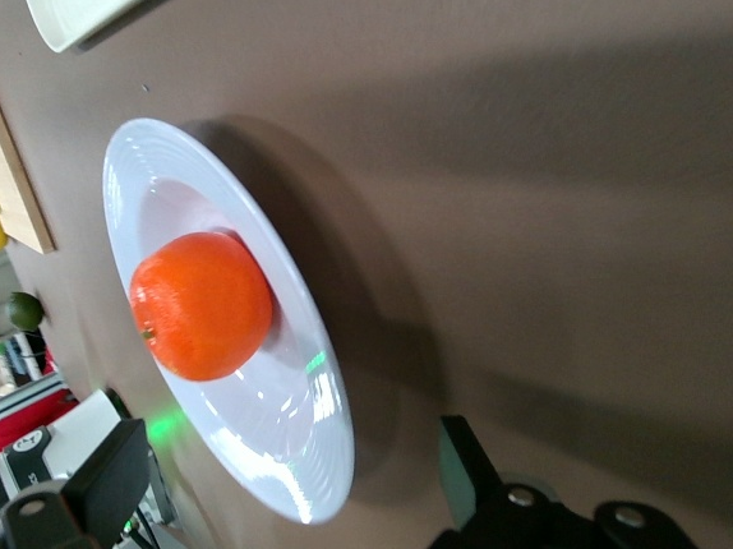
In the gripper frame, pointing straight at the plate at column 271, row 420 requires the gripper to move down.
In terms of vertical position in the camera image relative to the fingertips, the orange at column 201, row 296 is further up.
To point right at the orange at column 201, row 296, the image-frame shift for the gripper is up.
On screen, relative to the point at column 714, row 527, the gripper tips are higher.
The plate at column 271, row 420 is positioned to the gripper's left.
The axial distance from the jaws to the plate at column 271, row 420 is 4 in.
